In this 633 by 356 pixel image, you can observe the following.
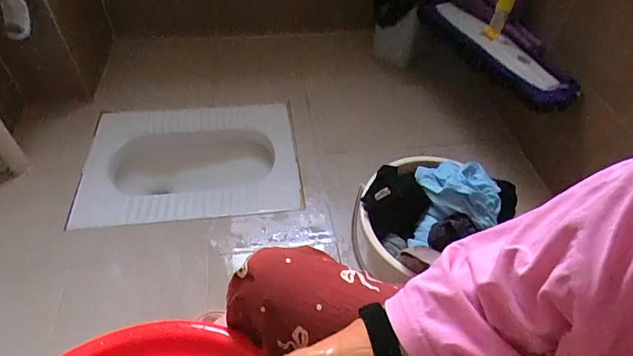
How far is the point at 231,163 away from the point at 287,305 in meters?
0.847

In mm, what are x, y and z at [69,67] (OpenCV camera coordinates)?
(-697, -314, 1157)

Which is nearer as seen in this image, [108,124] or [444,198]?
[444,198]

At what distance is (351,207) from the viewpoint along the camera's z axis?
1.031 meters

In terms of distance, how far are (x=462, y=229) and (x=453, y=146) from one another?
2.002 ft

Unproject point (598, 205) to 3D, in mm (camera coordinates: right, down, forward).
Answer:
(174, 17, 252)

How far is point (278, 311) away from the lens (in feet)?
1.273

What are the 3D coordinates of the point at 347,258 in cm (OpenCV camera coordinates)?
(7.3, 18.9, 95.5)

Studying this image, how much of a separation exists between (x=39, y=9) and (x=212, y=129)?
519 millimetres

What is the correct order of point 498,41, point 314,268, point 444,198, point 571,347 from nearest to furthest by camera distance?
point 571,347, point 314,268, point 444,198, point 498,41

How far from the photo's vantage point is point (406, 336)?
0.317 metres

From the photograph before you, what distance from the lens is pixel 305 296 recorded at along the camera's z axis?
0.391m

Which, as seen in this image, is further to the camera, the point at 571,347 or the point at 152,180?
the point at 152,180

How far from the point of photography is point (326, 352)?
32.7cm

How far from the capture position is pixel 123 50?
1161 mm

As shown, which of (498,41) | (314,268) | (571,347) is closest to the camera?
(571,347)

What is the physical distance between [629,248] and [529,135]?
0.841 m

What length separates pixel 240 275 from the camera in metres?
0.415

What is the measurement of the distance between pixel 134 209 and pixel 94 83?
0.463 m

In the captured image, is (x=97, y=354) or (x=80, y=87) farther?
(x=80, y=87)

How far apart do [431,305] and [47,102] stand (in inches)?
49.57

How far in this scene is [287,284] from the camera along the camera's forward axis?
0.395 m

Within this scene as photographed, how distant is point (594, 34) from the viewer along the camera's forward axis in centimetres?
89.1
